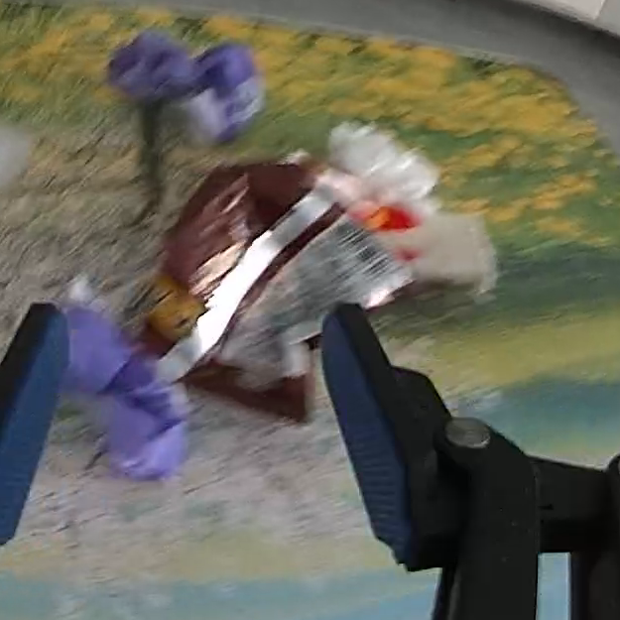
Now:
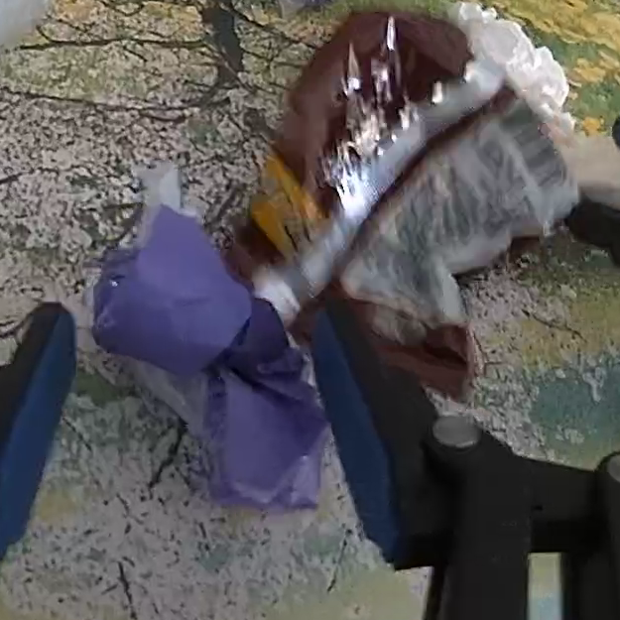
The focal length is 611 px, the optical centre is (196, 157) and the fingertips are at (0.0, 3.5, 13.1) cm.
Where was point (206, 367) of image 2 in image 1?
[108, 390]
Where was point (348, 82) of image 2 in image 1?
[212, 221]
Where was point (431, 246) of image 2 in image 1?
[283, 325]
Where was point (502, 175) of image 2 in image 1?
[331, 272]
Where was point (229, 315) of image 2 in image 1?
[115, 360]
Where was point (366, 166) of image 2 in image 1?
[228, 276]
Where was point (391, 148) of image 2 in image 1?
[246, 262]
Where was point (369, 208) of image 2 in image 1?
[235, 303]
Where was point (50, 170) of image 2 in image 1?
[29, 277]
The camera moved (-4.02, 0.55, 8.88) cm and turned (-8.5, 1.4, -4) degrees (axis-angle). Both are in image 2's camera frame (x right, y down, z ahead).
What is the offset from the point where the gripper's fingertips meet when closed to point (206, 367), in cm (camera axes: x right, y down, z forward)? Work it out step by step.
Same point in image 1: (108, 390)
Lens distortion: too large to triangulate
Estimated depth ~ 11.4 cm
Right of the camera ~ 0.2 cm
Down from the camera ~ 4.1 cm
Offset = (right, down, depth) - fingertips = (0.2, 4.1, 11.4) - (0.0, 3.5, 13.1) = (0.2, 0.6, -1.7) cm
Between the fingers? yes
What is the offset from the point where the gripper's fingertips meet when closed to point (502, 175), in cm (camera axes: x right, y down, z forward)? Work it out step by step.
Same point in image 1: (331, 272)
Lens distortion: too large to triangulate
Estimated depth ~ 16.2 cm
Right of the camera ~ 8.9 cm
Down from the camera ~ 0.5 cm
Offset = (right, down, depth) - fingertips = (8.9, 0.5, 16.2) - (0.0, 3.5, 13.1) = (8.9, -3.0, 3.1) cm
Between the fingers? no
